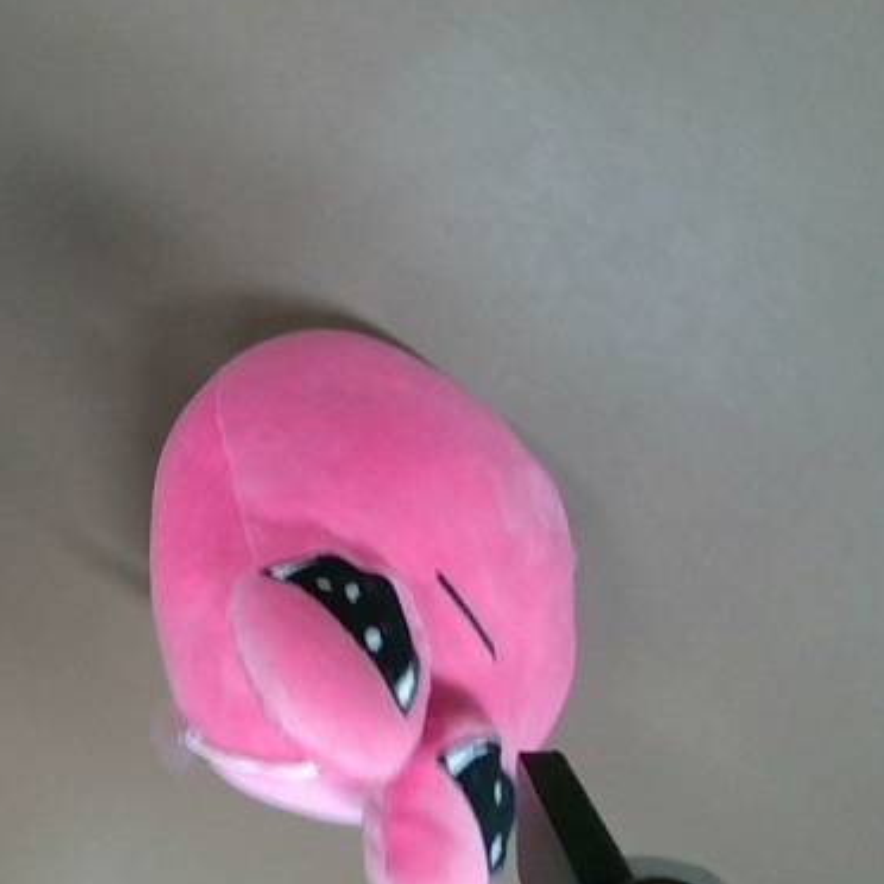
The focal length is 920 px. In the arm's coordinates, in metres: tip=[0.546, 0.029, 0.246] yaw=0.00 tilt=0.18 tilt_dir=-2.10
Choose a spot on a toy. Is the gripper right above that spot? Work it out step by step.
Toy: pixel (362, 602)
Spot straight below the gripper: (292, 576)
Gap right in the image ≈ 0.018 m
Gap up in the image ≈ -0.009 m
Image right, in the arm's axes = (cos(yaw), sin(yaw)) = (cos(0.00), sin(0.00)) = (1.000, 0.000)
Image up, in the arm's axes = (-sin(yaw), cos(yaw)) = (0.000, 1.000)
Move = gap right * image right + gap up * image up = 0.018 * (1.000, 0.000) + (-0.009) * (0.000, 1.000) = (0.018, -0.009) m
Target = tip + move = (0.546, 0.029) + (0.018, -0.009) = (0.564, 0.020) m
Length of the move = sqrt(0.018^2 + (-0.009)^2) = 0.02012 m
Lined up (within 0.02 m)? 0.02012 >= 0.02, so no
